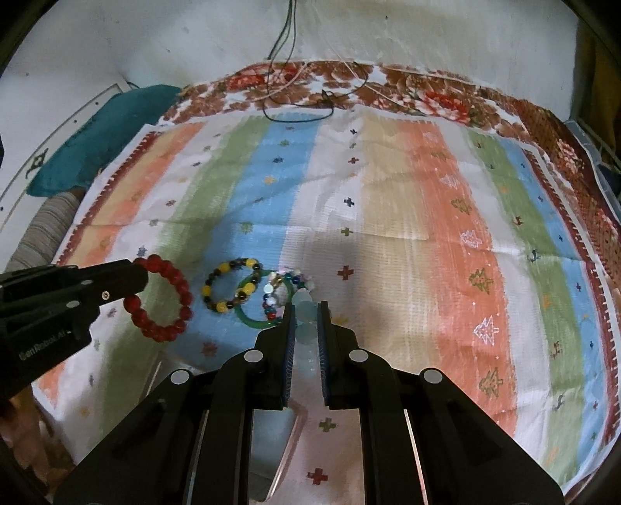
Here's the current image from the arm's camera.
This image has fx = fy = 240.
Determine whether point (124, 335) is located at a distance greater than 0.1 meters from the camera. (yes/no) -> Yes
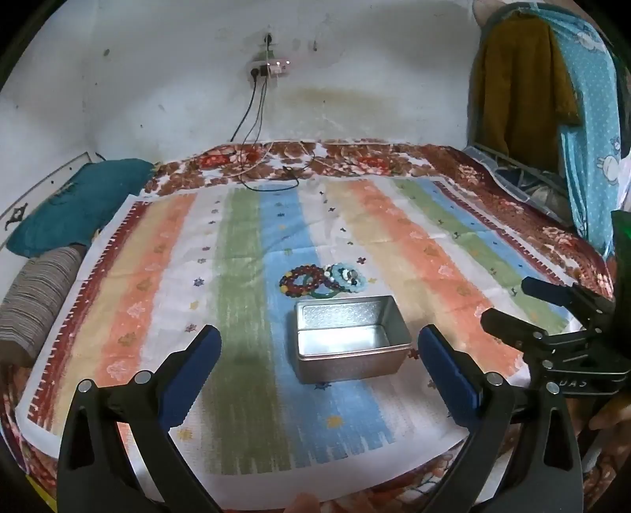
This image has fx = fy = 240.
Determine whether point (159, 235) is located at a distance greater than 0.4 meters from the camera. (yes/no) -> Yes
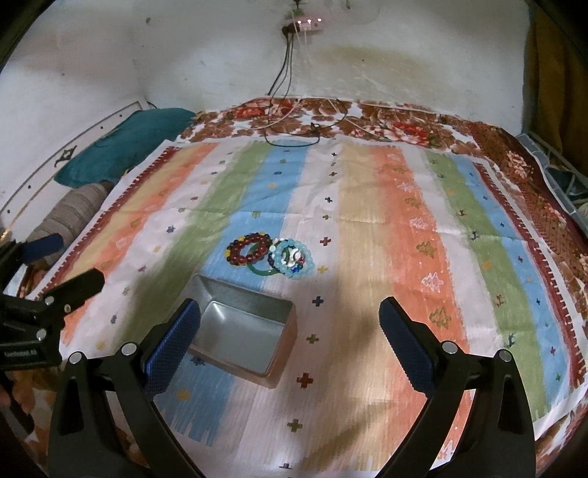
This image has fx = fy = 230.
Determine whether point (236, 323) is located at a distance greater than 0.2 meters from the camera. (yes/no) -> Yes
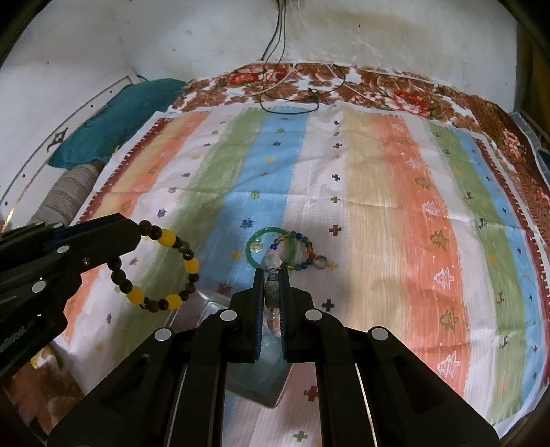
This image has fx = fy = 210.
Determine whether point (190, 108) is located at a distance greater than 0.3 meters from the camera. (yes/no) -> Yes
